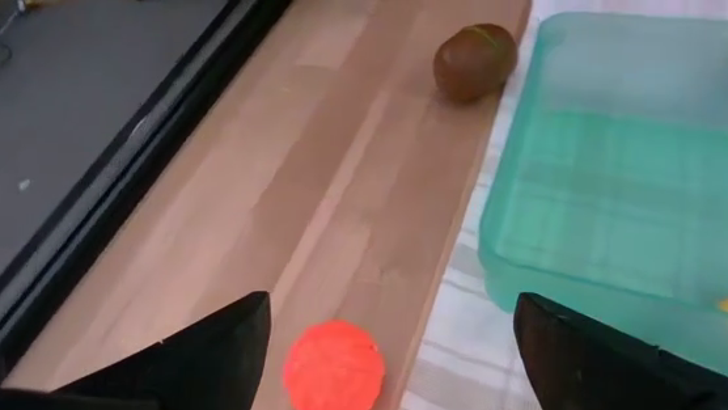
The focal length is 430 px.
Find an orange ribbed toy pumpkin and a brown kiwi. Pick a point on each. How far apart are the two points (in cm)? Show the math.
Orange ribbed toy pumpkin: at (334, 366), depth: about 21.0 cm
Brown kiwi: at (474, 63), depth: about 30.2 cm
Gap in the image plane: about 21.2 cm
Depth gap = 30.2 - 21.0 = 9.2 cm
Total distance = sqrt(gap in the image plane^2 + depth gap^2) = sqrt(21.2^2 + 9.2^2) = 23.1 cm
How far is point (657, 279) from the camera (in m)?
0.232
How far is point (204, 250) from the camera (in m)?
0.298
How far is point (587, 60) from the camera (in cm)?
27.9
